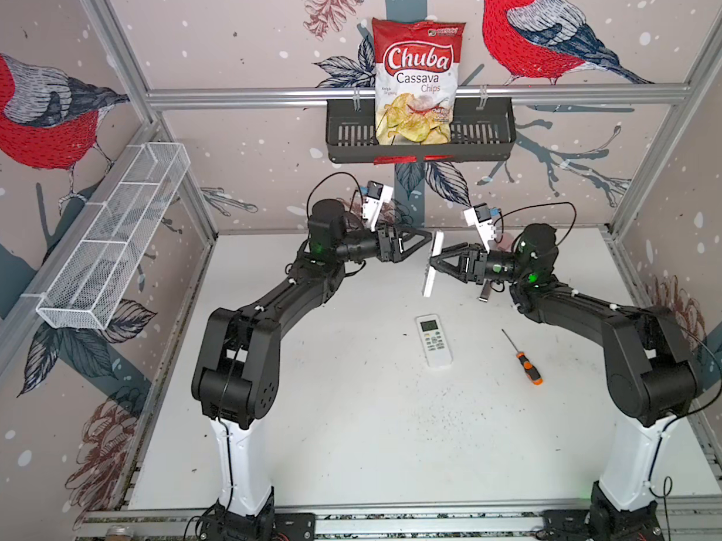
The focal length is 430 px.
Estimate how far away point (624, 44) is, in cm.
89.8
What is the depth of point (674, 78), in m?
0.932
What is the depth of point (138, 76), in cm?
90.4
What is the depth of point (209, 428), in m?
0.564
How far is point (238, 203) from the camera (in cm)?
120.6
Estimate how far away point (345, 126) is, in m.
0.965
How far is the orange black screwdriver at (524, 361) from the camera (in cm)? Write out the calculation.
Endpoints: (509, 337), (539, 385)
True size ≈ 12.6 cm
Size in pixels = √((539 − 509)² + (385 − 337)²) = 57 px
Distance from the camera = focal length × true size / size in pixels = 430 × 12.6 / 57 = 95.1 cm
